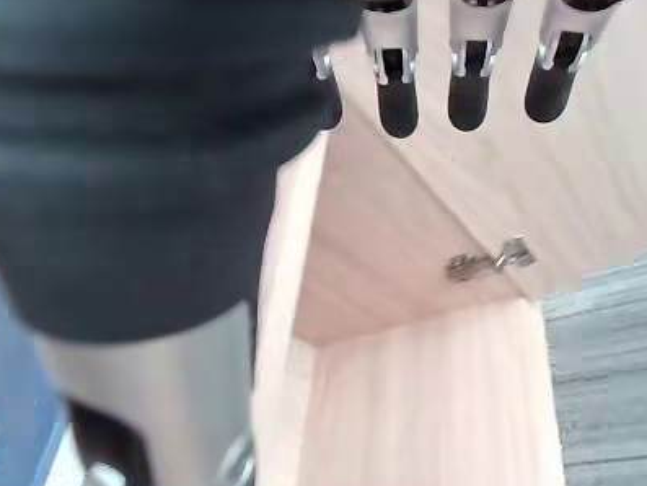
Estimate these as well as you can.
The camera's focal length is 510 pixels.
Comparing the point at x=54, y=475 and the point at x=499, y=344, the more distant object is the point at x=499, y=344.
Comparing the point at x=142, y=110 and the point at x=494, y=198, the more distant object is the point at x=494, y=198.
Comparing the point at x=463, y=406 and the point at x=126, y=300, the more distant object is the point at x=463, y=406.
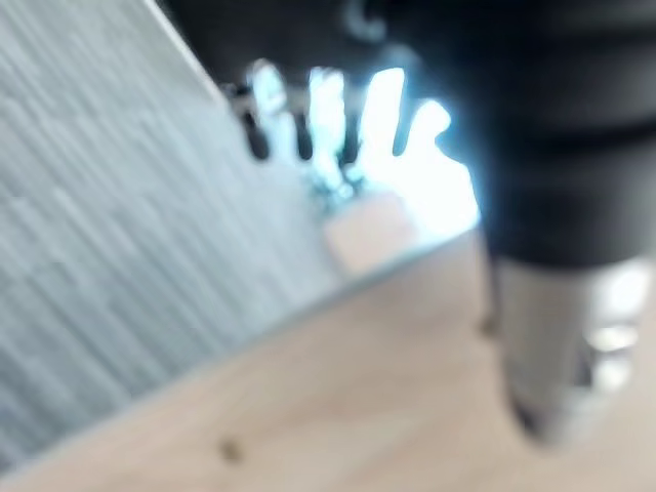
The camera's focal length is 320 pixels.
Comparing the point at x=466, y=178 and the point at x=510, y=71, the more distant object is the point at x=466, y=178.
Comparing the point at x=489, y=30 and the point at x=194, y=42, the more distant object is the point at x=194, y=42.
